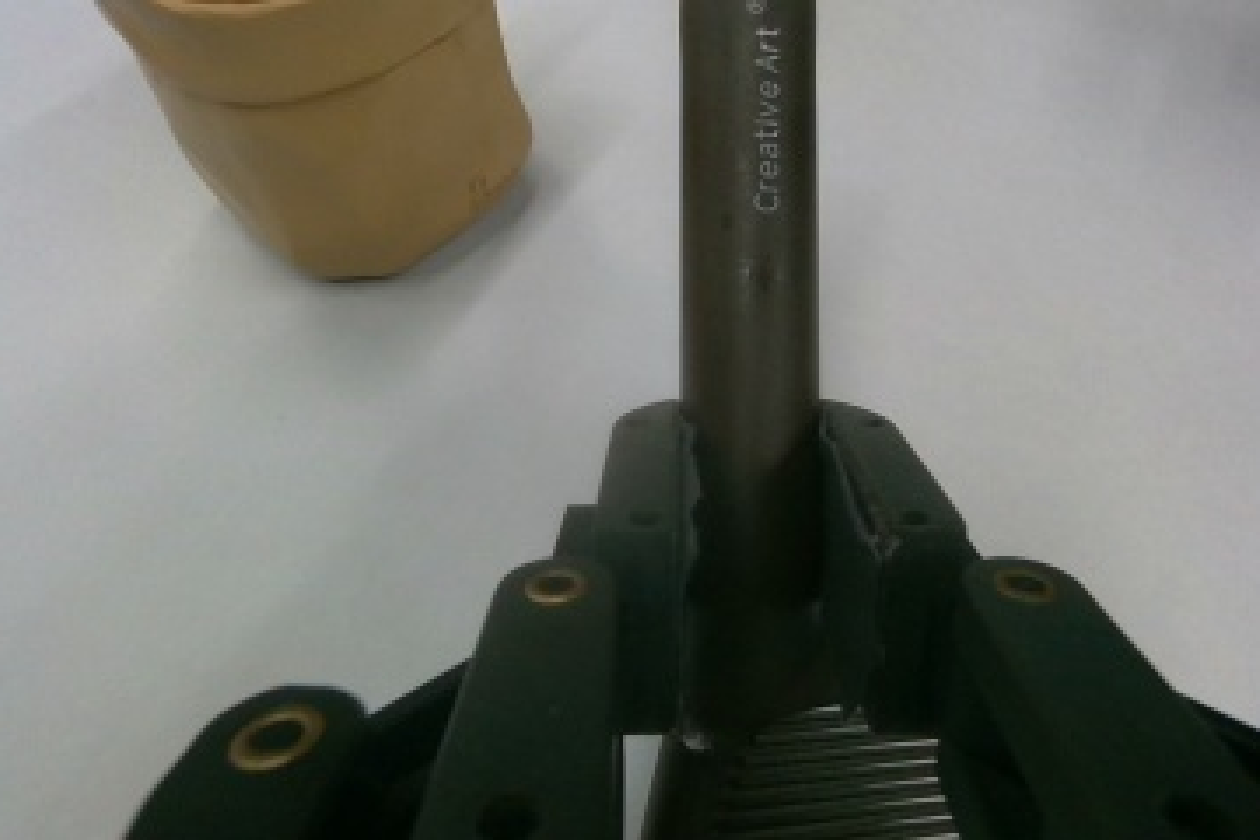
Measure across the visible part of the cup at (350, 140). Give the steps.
Actual size ≈ 8.2 cm
Edge pixels: (180, 140), (530, 140)
Size in pixels = 530 − 180 = 350 px
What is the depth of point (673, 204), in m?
0.23
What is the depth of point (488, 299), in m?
0.20
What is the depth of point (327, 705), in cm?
6.1
